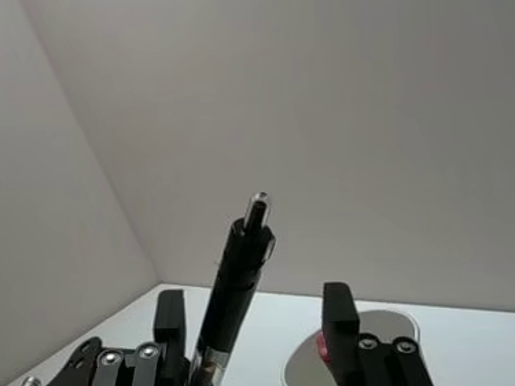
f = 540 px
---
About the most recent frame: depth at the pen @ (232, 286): 14.8 cm
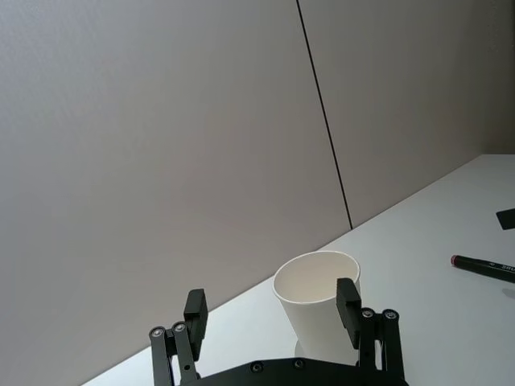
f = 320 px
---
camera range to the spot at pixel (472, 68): 71.7 cm
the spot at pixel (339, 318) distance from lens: 29.4 cm
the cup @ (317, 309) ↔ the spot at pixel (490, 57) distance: 78.8 cm
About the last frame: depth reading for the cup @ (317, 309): 28.8 cm
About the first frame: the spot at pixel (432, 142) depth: 47.3 cm
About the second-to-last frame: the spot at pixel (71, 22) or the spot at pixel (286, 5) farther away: The spot at pixel (71, 22)
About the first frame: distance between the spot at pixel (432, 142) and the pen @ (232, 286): 36.8 cm
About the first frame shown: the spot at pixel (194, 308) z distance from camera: 85.3 cm
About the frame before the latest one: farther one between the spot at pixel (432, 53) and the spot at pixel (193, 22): The spot at pixel (193, 22)
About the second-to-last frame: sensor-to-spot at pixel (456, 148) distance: 45.8 cm
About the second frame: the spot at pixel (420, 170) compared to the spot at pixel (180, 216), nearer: The spot at pixel (180, 216)
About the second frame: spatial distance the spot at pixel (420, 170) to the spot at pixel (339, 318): 50.8 cm
